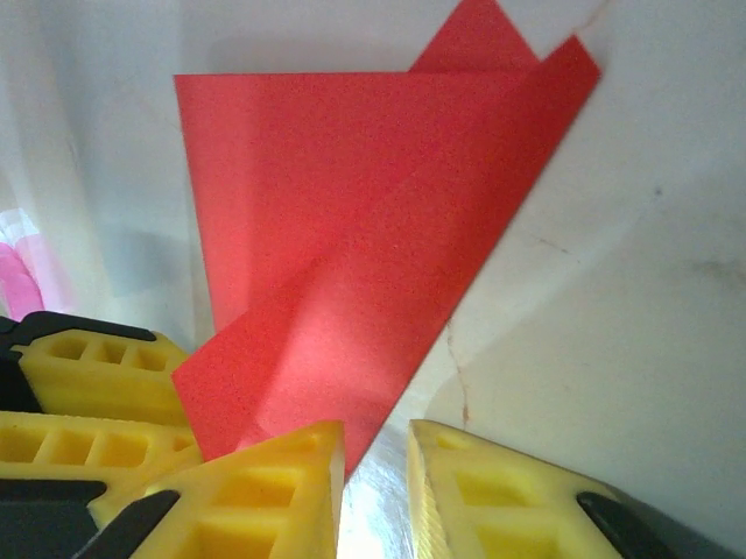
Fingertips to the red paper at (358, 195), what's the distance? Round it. 5 cm
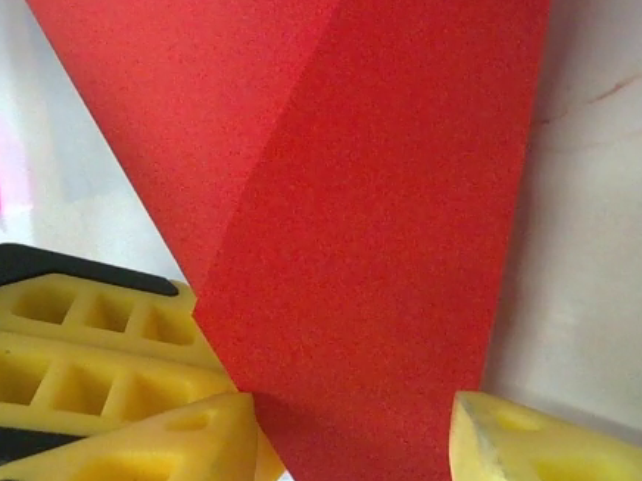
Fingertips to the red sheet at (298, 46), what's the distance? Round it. 7 cm
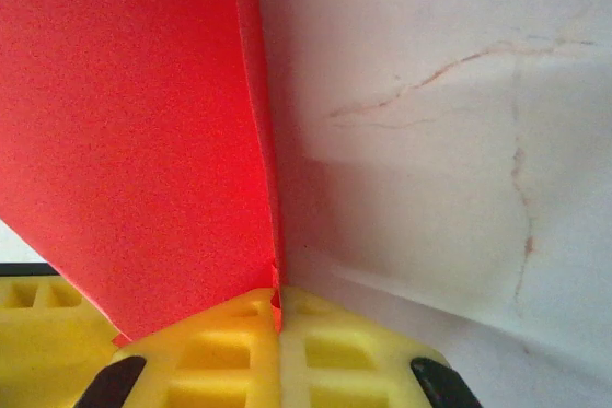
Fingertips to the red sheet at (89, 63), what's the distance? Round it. 8 cm
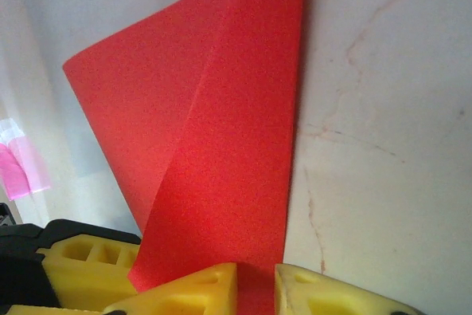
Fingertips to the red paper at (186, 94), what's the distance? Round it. 6 cm
